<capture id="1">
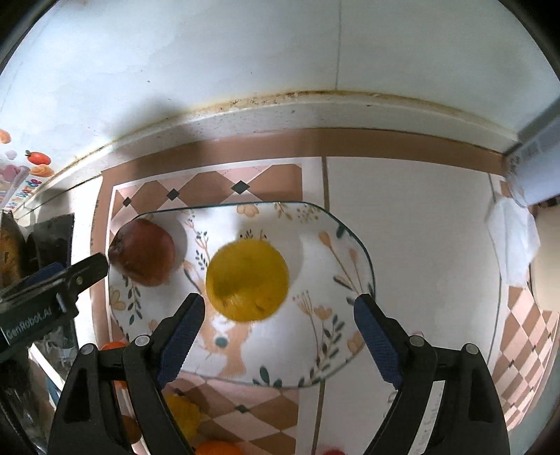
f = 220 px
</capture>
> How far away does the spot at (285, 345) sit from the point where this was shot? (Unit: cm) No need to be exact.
18 cm
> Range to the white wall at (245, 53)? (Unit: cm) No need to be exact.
12 cm
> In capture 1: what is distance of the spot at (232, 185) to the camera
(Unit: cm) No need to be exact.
21 cm
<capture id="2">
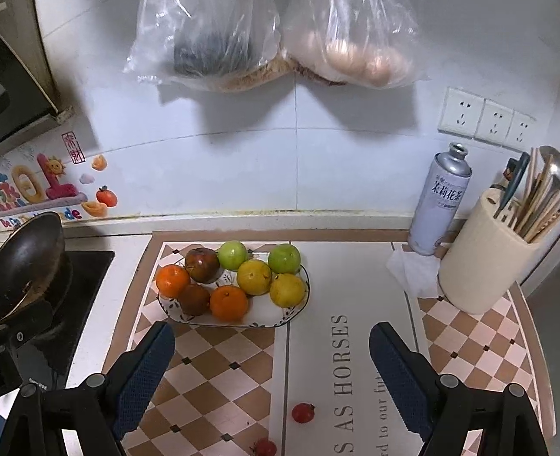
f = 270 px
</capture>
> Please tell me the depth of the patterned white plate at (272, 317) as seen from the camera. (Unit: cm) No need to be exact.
44 cm
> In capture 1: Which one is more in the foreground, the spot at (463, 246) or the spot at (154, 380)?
the spot at (154, 380)
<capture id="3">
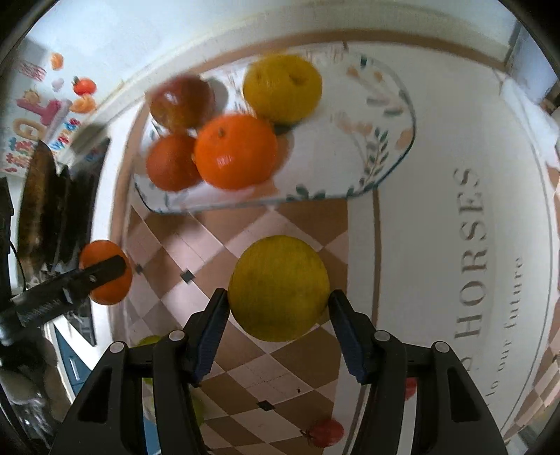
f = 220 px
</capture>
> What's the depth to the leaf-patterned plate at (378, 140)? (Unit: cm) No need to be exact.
14 cm
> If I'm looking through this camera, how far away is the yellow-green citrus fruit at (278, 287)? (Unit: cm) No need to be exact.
9 cm
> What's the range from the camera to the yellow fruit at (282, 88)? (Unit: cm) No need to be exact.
12 cm
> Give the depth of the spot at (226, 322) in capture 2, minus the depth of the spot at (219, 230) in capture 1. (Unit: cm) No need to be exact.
24 cm
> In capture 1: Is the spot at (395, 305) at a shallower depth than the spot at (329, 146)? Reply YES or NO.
YES
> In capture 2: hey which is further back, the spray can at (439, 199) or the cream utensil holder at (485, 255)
the spray can
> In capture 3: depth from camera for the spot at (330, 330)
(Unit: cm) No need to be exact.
15 cm
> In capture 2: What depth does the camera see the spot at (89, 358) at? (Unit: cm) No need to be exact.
38 cm
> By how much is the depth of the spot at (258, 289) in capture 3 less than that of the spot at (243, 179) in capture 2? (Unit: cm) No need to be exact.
44 cm
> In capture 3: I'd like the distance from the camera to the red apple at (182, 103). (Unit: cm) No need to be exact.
15 cm
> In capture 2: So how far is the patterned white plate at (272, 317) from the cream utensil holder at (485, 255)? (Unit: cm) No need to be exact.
38 cm
